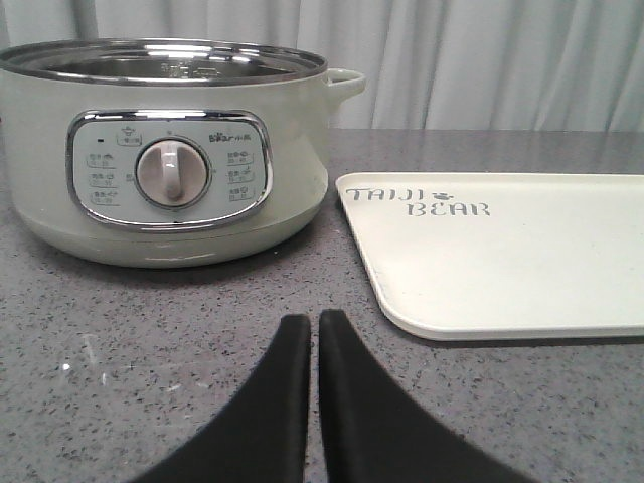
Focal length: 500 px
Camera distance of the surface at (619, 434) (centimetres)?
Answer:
It's 23.9 cm away.
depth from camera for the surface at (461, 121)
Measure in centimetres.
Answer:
Approximately 78.4 cm.
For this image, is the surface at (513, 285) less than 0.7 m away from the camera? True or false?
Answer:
true
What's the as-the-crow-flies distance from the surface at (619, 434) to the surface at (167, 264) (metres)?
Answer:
Approximately 0.268 m.
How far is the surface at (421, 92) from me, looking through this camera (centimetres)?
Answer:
77.1 cm or so.
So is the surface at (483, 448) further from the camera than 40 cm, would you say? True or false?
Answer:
false
